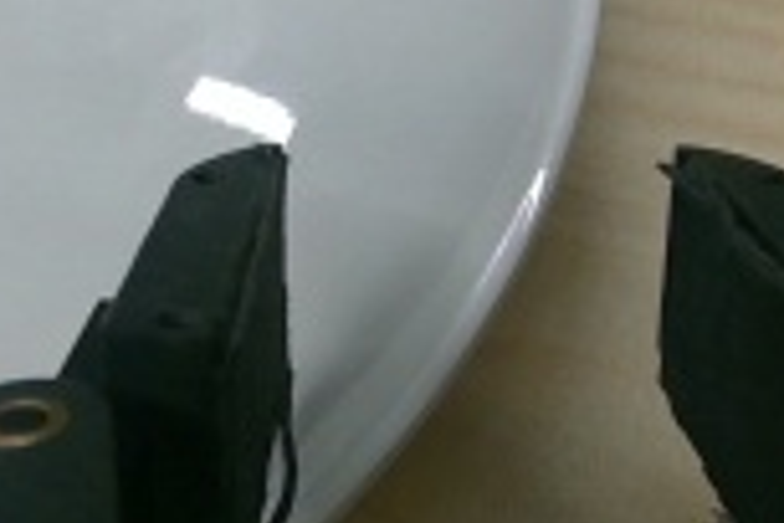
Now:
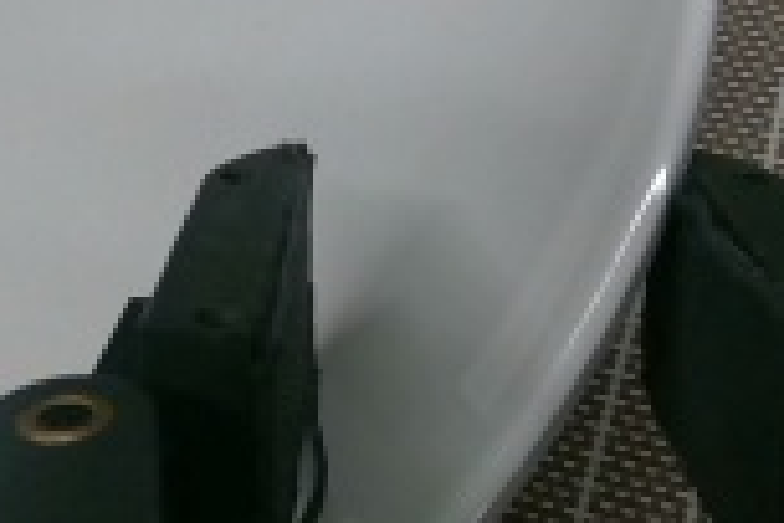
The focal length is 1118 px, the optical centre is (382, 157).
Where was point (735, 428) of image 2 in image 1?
on the gripper
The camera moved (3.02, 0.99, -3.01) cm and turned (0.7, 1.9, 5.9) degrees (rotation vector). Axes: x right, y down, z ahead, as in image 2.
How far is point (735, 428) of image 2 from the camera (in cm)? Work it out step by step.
Match in image 1: it moves with the camera, so can't triangulate
Estimated depth ≈ 7.8 cm
